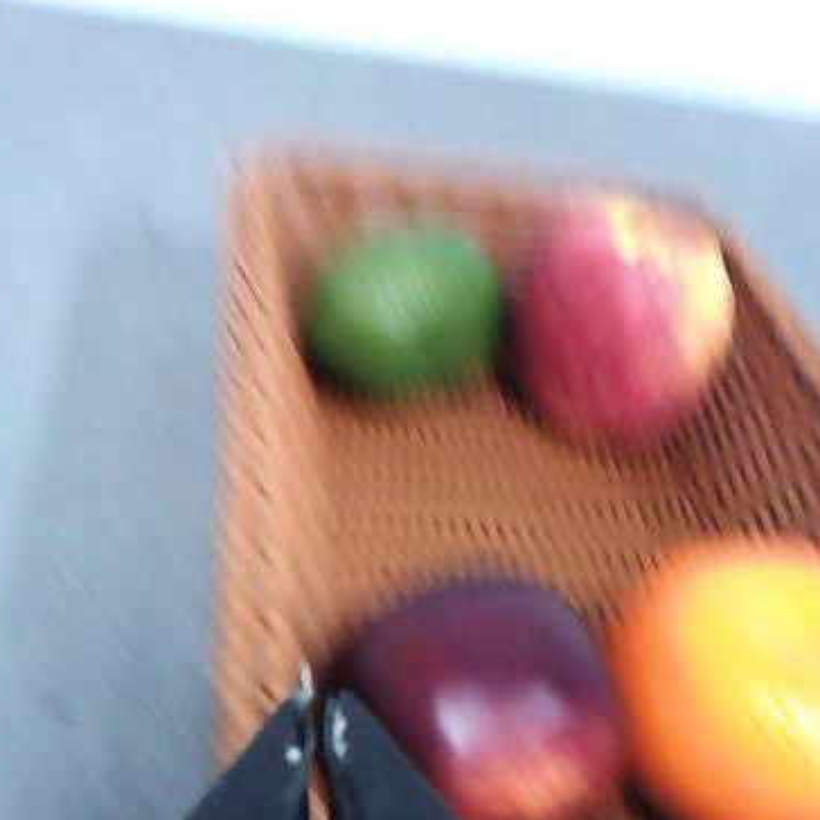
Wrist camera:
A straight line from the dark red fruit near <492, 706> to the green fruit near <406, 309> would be one hundred sixty-three millimetres long.
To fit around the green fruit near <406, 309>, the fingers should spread seventy-three millimetres.
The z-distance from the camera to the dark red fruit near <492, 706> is two hundred four millimetres.
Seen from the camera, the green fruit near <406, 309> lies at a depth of three hundred thirty-two millimetres.
